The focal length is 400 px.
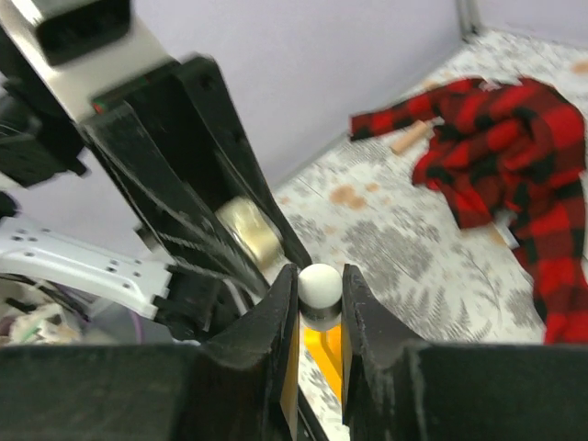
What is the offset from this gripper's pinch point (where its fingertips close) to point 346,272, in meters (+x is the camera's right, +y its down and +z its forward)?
(0.008, -0.002, -0.015)

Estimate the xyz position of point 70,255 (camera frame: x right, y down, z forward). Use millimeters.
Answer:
(-264, 42, 488)

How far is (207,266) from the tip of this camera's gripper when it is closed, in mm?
104

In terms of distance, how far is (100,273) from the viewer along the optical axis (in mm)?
490

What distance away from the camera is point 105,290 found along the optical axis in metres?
0.498

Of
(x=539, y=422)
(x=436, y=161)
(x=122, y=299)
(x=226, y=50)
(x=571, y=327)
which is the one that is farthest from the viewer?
(x=226, y=50)

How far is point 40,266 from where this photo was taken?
47.7 centimetres

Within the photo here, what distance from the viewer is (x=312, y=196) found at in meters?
0.735

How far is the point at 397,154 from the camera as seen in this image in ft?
2.292

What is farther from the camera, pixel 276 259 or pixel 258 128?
pixel 258 128

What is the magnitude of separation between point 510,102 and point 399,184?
23.4cm

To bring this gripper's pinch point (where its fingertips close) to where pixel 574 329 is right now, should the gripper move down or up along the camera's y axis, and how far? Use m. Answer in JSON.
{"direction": "down", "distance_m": 0.085}

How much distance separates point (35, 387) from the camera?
3.4 centimetres

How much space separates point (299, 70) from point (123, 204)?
1.392 feet

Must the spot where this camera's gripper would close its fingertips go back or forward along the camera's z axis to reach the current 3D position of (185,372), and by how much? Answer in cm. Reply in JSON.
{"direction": "back", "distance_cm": 11.4}

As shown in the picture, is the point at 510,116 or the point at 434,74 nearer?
the point at 510,116

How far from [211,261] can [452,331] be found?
13.93 inches

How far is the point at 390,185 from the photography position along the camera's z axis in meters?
0.660

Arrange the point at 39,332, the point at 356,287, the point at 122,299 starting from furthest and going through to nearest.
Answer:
the point at 39,332 → the point at 122,299 → the point at 356,287

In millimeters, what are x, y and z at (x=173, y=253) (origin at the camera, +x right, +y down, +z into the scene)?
(-71, 19, 242)

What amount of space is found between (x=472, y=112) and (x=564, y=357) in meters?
0.554

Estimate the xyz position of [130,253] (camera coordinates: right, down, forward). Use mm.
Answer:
(-335, 67, 838)

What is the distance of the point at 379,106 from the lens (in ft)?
2.899

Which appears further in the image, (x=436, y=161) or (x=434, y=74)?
(x=434, y=74)

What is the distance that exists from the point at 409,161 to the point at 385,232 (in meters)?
0.151

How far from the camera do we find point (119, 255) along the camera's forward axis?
51.2 cm

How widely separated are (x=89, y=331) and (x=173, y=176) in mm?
716
